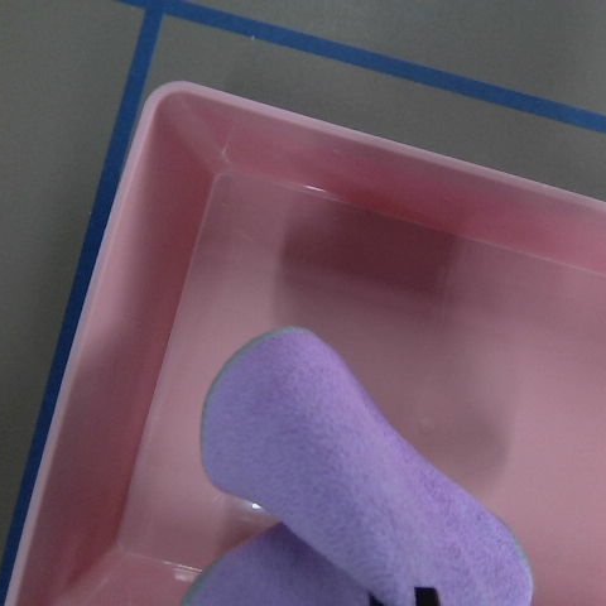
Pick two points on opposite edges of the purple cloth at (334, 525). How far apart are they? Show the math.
True size ≈ 6.7 cm
Edge pixels: (277, 583), (413, 448)
Apparent size = √((413 - 277)² + (583 - 448)²) = 192 px
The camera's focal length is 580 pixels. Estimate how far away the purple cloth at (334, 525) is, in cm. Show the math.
Depth = focal length · true size / apparent size = 580 · 6.7 / 192 = 20.2 cm
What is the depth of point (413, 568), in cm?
18.1
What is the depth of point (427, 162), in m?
0.235
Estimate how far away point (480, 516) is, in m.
0.206
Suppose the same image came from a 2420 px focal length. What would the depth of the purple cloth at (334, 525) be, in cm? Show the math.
Depth = focal length · true size / apparent size = 2420 · 6.7 / 192 = 84.4 cm
